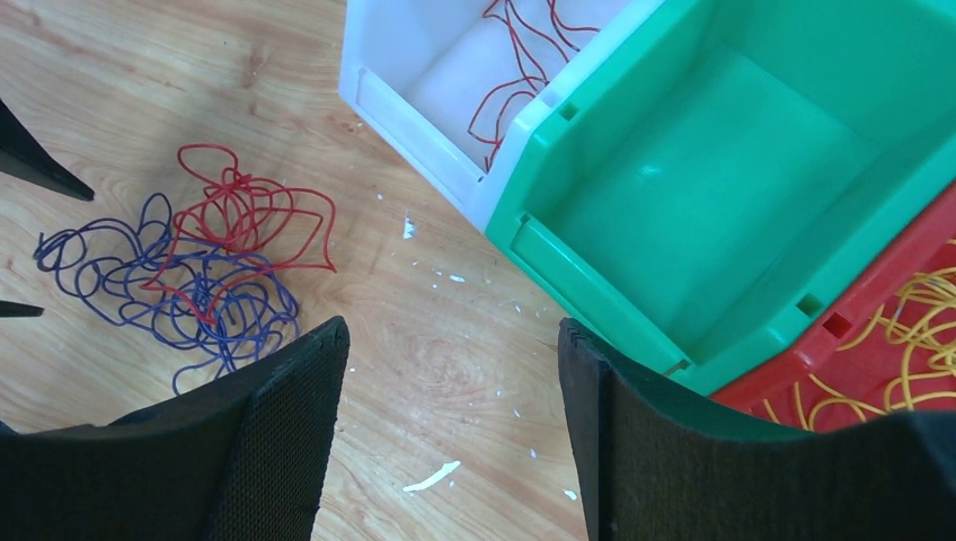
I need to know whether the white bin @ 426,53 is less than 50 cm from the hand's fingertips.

Yep

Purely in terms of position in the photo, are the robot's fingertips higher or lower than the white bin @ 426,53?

Lower

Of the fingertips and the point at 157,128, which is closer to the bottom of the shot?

The fingertips

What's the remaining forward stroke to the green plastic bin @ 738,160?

12.4 cm

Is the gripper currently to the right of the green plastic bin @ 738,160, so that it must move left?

Nope

